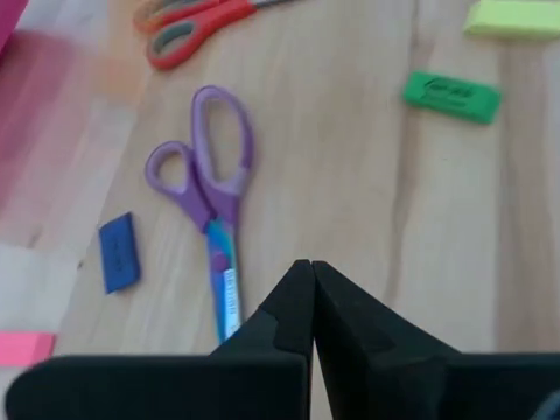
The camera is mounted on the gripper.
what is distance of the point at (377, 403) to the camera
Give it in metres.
Approximately 0.055 metres

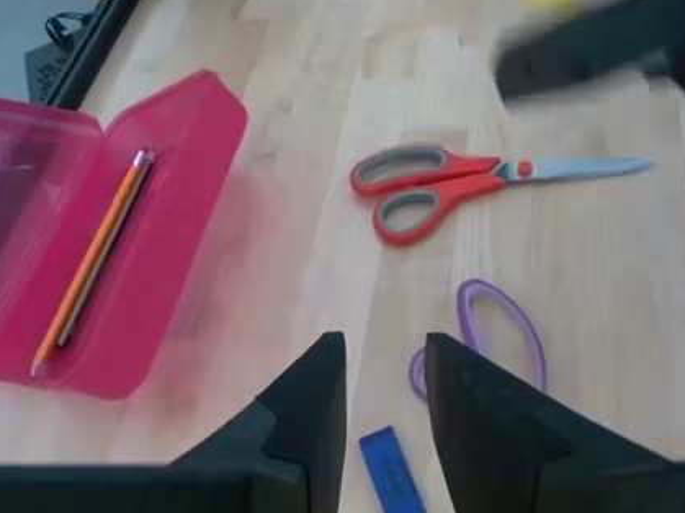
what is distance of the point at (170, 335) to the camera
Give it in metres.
Approximately 0.346 metres

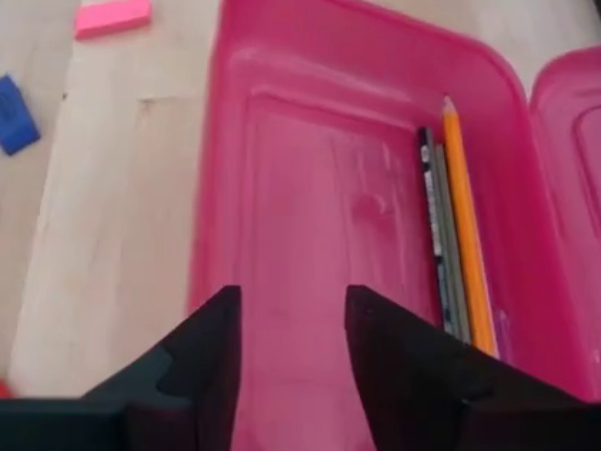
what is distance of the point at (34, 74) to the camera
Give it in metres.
Approximately 0.256 metres

